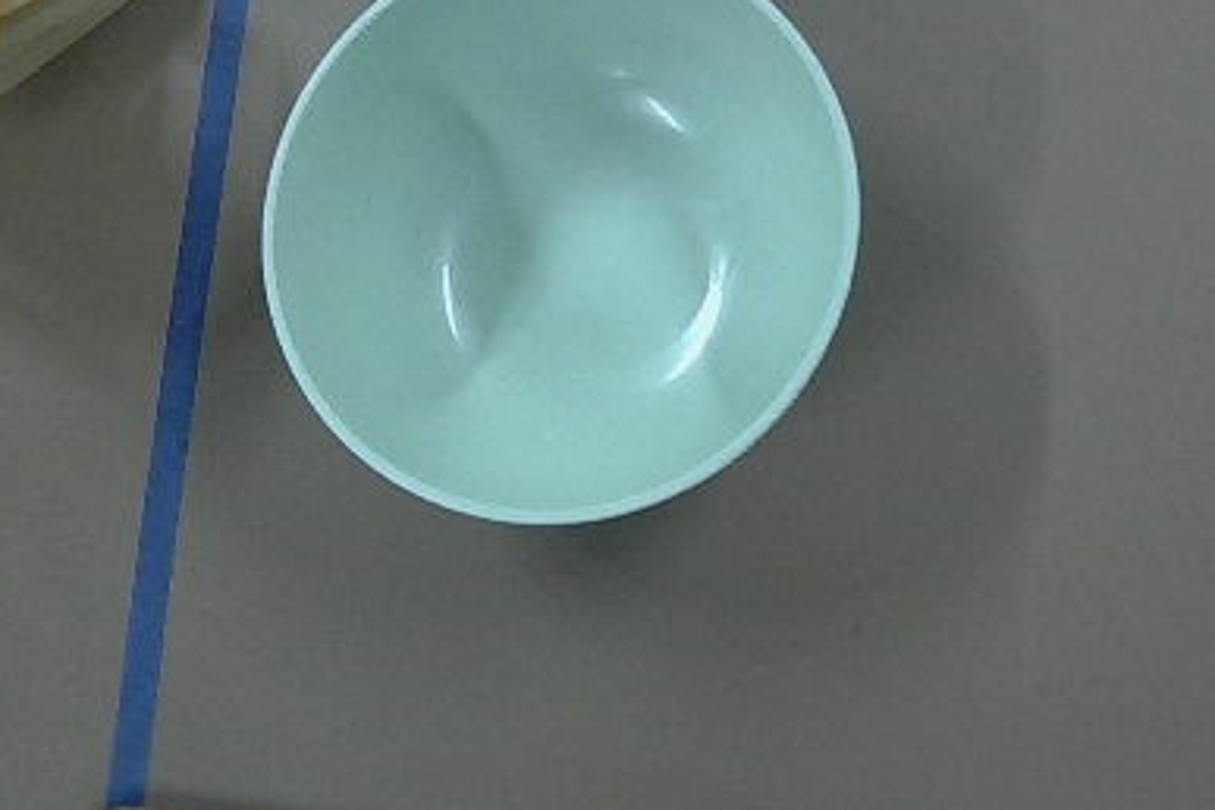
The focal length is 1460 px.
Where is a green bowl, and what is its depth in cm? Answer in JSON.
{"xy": [566, 205], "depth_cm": 37.2}
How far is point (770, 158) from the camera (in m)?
0.343
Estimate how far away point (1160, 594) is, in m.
0.342
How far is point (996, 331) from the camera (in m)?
0.359
